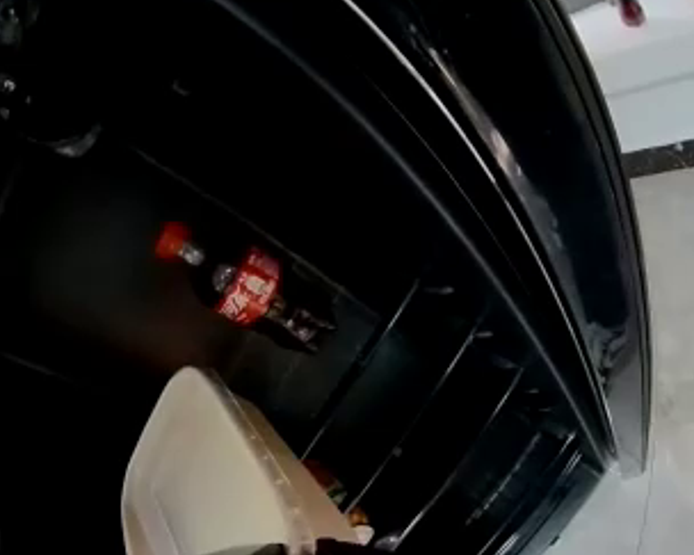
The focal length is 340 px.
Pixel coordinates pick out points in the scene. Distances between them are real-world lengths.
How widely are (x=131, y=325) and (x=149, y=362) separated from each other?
58 millimetres

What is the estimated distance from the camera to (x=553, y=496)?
60.2cm

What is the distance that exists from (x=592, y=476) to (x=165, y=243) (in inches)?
35.20

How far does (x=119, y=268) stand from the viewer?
1.265ft

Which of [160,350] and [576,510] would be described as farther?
[576,510]

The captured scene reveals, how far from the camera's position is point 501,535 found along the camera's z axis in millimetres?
567

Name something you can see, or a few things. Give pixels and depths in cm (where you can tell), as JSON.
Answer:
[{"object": "fridge door", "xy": [521, 215]}, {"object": "red bottle", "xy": [238, 284], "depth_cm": 24.9}]

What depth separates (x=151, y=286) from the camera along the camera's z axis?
40.7 cm

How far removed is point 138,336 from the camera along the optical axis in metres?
0.406

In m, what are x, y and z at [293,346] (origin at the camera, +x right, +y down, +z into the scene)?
(-0.048, 0.061, 0.303)

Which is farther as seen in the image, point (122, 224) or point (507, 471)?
point (507, 471)

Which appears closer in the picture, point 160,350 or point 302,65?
point 302,65

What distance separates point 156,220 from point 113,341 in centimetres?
17.1

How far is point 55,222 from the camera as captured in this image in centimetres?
34.2

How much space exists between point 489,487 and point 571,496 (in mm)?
209

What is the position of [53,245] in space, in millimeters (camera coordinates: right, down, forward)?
(-351, -60, 344)

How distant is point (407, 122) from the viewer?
143 millimetres

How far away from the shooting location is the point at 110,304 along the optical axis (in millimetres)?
385
